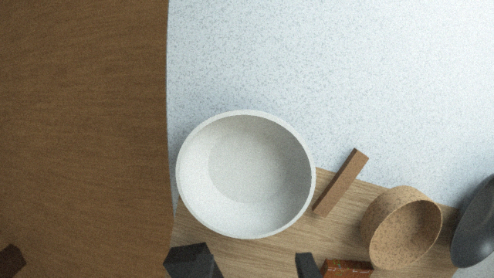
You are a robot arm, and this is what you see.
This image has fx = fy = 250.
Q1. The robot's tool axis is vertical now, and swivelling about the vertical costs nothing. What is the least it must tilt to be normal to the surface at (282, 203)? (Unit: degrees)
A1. 44°

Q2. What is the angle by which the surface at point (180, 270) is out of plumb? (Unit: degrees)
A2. 90°

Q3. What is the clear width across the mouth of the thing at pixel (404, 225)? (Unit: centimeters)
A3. 10.1 cm

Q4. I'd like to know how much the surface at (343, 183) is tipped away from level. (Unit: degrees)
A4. 0°

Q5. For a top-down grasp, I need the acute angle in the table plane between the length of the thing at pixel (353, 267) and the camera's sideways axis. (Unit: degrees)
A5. 11°

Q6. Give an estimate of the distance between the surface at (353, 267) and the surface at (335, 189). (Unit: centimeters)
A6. 12.5 cm

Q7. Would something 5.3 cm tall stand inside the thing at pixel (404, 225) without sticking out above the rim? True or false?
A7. False

